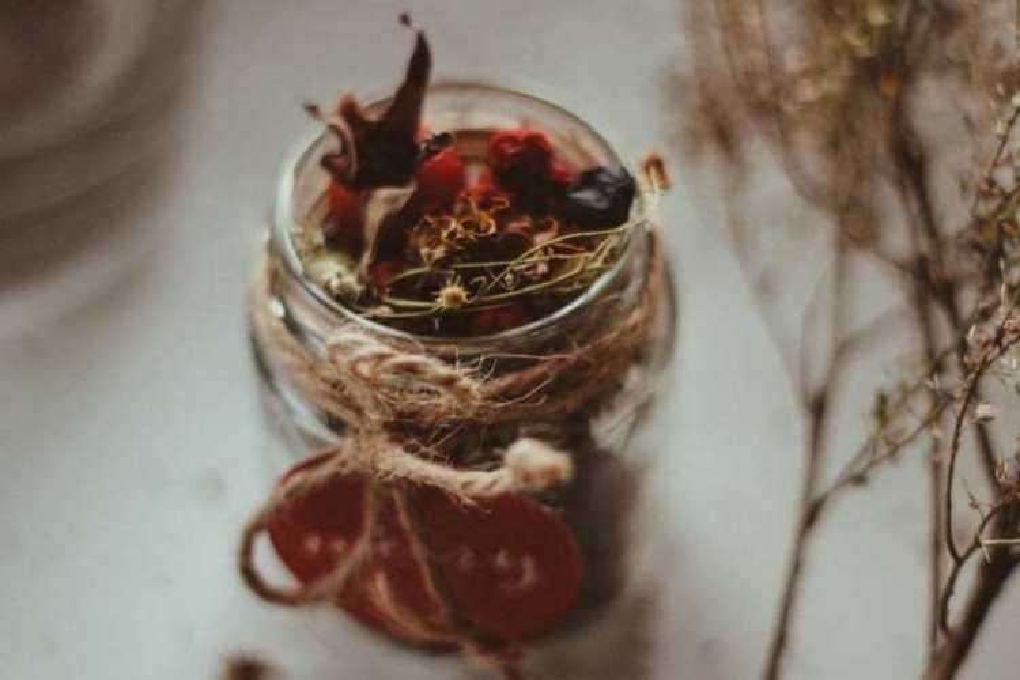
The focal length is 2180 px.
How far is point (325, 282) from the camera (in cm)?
36.8
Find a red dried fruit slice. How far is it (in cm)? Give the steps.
Position in the image: (463, 544)
Endpoints: (267, 528), (577, 585)
Apparent span = sqrt((577 - 267)^2 + (585 - 528)^2) = 315 px
Physical span ≈ 5.7 cm
Distance = focal length * physical span / apparent span = 2180 * 5.7 / 315 = 39.4 cm
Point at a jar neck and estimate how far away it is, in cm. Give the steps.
Position in the image: (507, 342)
Endpoints: (276, 314), (638, 301)
Apparent span = sqrt((638 - 276)^2 + (314 - 301)^2) = 362 px
Physical span ≈ 6.1 cm
Distance = focal length * physical span / apparent span = 2180 * 6.1 / 362 = 36.7 cm
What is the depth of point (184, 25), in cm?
49.7
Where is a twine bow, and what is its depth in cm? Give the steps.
Position in the image: (427, 407)
Endpoints: (244, 529), (648, 342)
Apparent span = sqrt((648 - 244)^2 + (529 - 342)^2) = 445 px
Physical span ≈ 7.5 cm
Distance = focal length * physical span / apparent span = 2180 * 7.5 / 445 = 36.7 cm
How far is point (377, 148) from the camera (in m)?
0.377
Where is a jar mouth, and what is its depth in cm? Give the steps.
Position in the image: (386, 331)
Endpoints: (272, 230), (648, 222)
Apparent span = sqrt((648 - 272)^2 + (230 - 222)^2) = 376 px
Physical span ≈ 6.4 cm
Distance = focal length * physical span / apparent span = 2180 * 6.4 / 376 = 37.1 cm
